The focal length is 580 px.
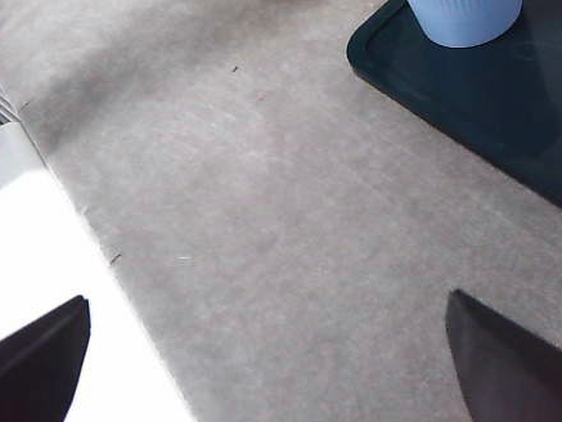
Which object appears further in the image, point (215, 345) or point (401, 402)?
point (215, 345)

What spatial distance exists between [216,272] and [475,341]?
0.761 feet

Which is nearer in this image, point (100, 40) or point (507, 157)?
point (507, 157)

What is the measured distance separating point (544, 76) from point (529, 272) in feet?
0.351

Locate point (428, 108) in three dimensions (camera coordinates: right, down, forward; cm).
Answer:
(8.1, -5.6, 31.5)

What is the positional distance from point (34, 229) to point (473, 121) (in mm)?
304

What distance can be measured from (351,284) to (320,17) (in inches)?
8.00

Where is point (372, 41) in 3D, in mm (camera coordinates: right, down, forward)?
(57, -106, 360)

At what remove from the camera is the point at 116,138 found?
1.398 ft

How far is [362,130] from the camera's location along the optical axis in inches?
13.19

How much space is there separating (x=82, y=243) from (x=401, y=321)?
22.0 centimetres

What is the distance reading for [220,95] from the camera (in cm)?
40.1

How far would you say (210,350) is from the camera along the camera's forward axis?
0.306 meters

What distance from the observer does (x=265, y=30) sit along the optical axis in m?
0.417

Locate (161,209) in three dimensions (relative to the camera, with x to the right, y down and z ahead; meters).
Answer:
(-0.077, -0.001, 0.371)

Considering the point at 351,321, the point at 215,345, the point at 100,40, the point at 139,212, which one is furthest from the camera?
the point at 100,40

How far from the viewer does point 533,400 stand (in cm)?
9.1

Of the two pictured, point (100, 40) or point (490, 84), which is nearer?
point (490, 84)

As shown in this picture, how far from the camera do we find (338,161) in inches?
13.04

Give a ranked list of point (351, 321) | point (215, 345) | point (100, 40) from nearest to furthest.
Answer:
1. point (351, 321)
2. point (215, 345)
3. point (100, 40)

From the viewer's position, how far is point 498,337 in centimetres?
10.1

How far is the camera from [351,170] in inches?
12.77

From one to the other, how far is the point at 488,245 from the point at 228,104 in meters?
0.199
